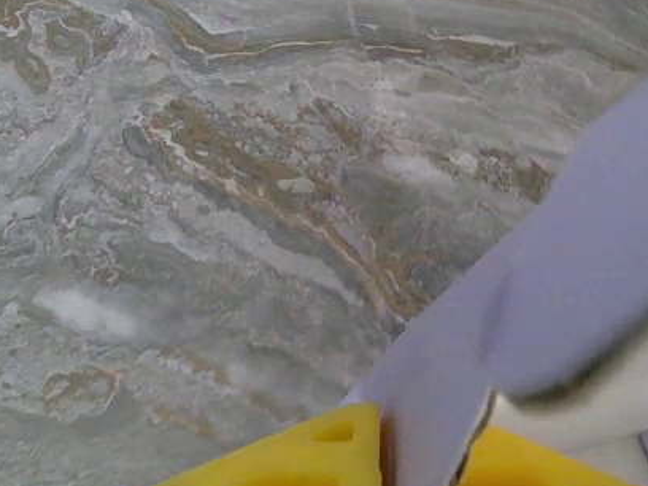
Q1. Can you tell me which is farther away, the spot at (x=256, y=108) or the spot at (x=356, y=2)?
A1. the spot at (x=356, y=2)

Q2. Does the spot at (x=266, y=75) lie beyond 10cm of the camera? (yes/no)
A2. yes

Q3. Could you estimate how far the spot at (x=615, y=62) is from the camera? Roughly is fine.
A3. approx. 40cm

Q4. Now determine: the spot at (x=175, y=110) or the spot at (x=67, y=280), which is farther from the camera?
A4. the spot at (x=175, y=110)

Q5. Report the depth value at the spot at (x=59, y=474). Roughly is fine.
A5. approx. 20cm

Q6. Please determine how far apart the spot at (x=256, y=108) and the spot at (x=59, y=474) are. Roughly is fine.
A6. approx. 16cm

